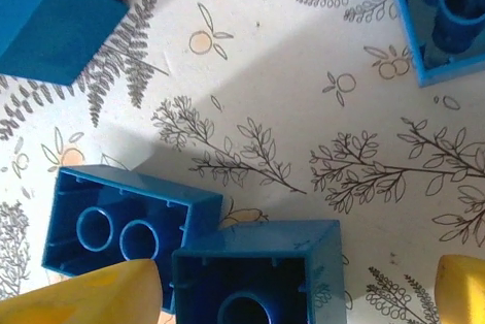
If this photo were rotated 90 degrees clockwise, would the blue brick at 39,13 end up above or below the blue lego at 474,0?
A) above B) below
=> A) above
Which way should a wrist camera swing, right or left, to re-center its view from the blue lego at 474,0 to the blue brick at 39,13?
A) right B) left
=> B) left
